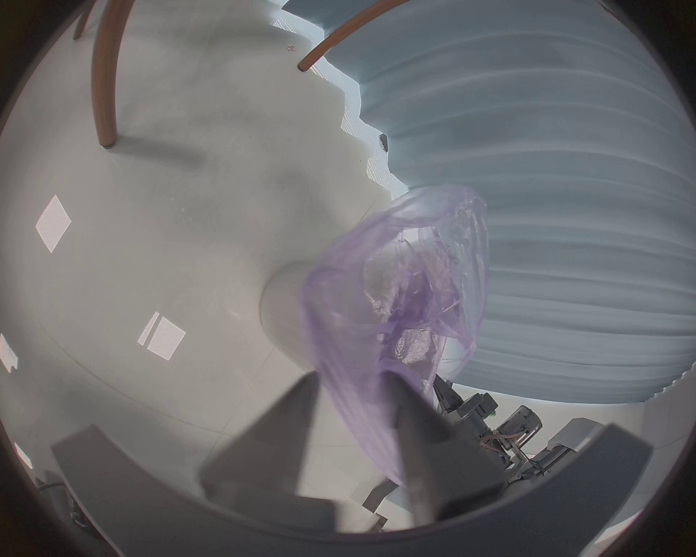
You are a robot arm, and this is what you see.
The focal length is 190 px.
Operator: What's the camera's distance to the spot at pixel [338, 128]?
A) 0.396 m
B) 0.188 m
Robot: A
Operator: I'm trying to figure out if the spot at pixel [498, 376] or the spot at pixel [209, 342] is closer to the camera. Which?
A) the spot at pixel [498, 376]
B) the spot at pixel [209, 342]
Robot: B
Operator: How much farther from the camera is the spot at pixel [286, 378] than the spot at pixel [246, 361]?
A) 0.062 m
B) 0.038 m
Robot: A
Operator: Estimate the distance between the camera and the spot at pixel [230, 180].
A) 0.488 m
B) 0.239 m
C) 0.697 m
D) 0.341 m
Robot: B
Operator: Is the spot at pixel [185, 248] nearer than 0.091 m to the camera or not?
A) No
B) Yes
Robot: A
